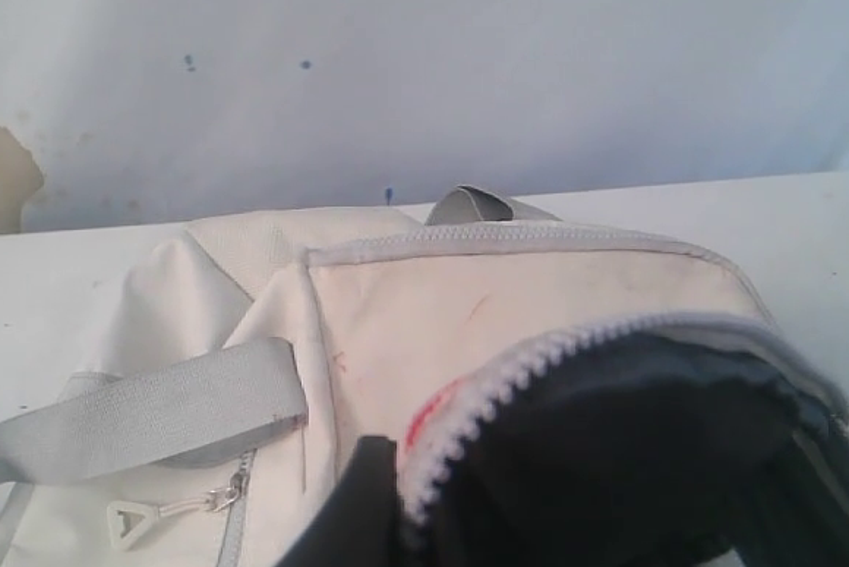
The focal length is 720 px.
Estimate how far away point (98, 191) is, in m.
0.528
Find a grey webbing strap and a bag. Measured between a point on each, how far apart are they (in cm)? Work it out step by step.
Grey webbing strap: at (233, 399), depth ≈ 34.0 cm
Bag: at (275, 337), depth ≈ 36.1 cm
Difference in the image plane ≈ 3.2 cm
Depth difference = 36.1 - 34.0 = 2.1 cm
Distance = √(difference in the image plane² + depth difference²) = √(3.2² + 2.1²) = 3.8 cm
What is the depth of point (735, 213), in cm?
55.2
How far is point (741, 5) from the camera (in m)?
0.544
